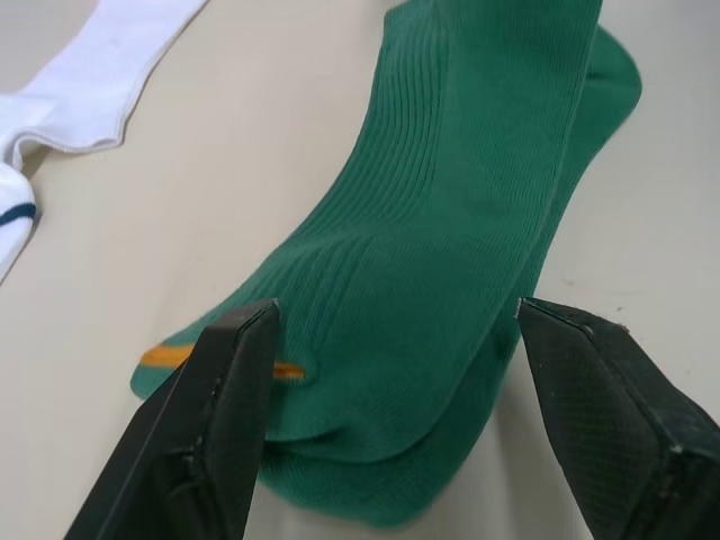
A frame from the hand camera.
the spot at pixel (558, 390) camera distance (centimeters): 8
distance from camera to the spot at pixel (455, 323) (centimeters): 10
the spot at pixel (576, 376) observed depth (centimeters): 7
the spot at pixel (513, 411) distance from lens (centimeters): 11
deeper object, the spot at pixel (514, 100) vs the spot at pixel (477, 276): spot at pixel (514, 100)
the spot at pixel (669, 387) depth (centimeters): 6
